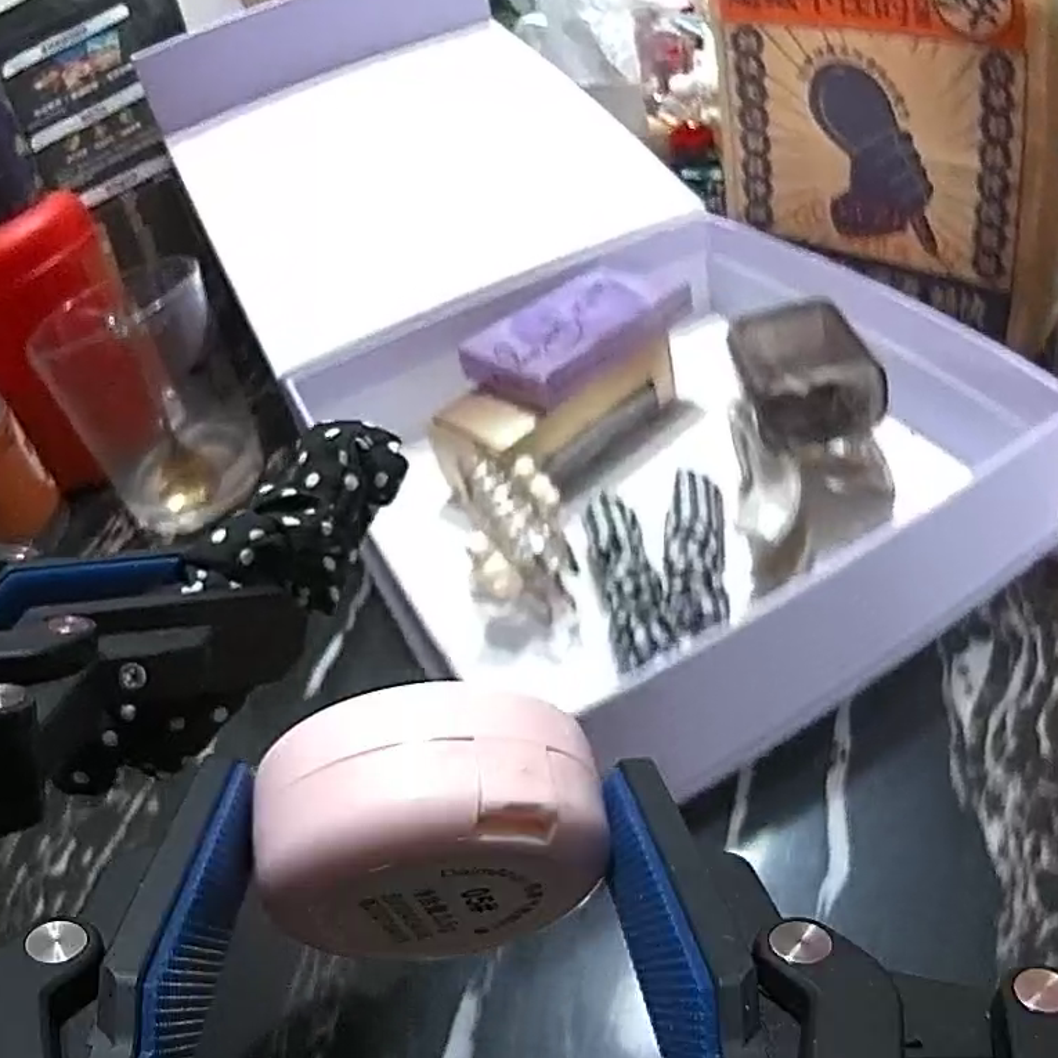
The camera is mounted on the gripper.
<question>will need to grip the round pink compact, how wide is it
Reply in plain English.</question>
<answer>roughly 45 mm</answer>
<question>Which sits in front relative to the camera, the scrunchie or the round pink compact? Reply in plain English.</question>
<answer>The closer one is the round pink compact.</answer>
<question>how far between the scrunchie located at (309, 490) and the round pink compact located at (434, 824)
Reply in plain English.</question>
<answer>They're about 91 mm apart.</answer>
